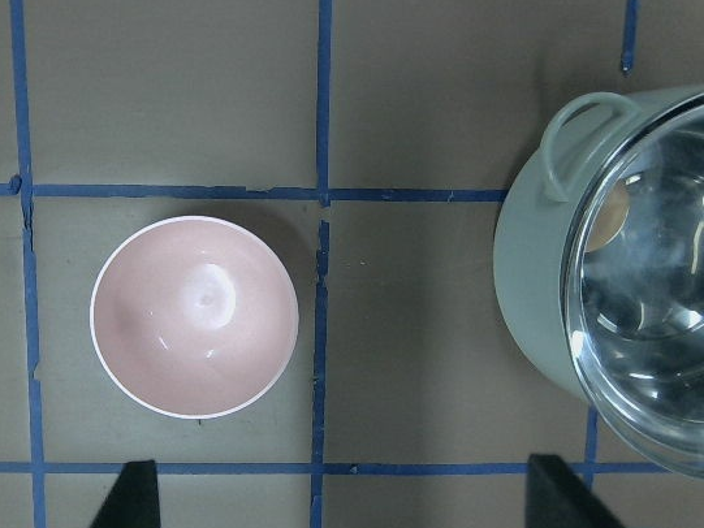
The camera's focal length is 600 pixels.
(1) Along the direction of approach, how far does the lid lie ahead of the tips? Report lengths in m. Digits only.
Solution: 0.309
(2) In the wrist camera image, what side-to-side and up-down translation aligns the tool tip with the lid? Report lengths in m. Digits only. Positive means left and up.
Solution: -0.253, 0.014
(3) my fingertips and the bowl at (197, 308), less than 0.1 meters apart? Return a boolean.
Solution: False
